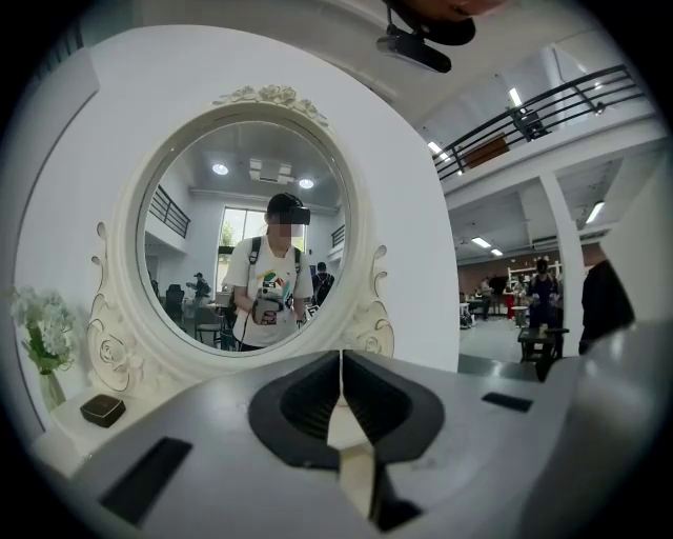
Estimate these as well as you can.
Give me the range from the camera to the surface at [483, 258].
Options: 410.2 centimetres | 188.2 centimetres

410.2 centimetres

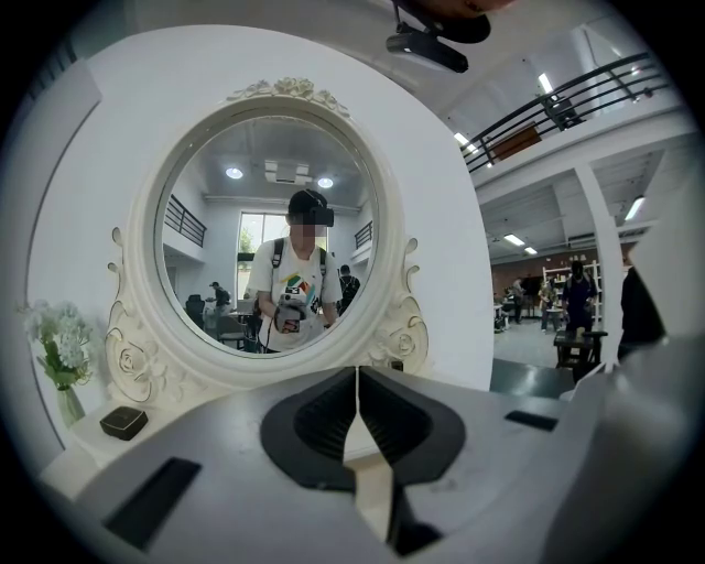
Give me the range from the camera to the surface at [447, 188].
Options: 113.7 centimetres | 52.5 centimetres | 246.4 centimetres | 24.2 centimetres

52.5 centimetres

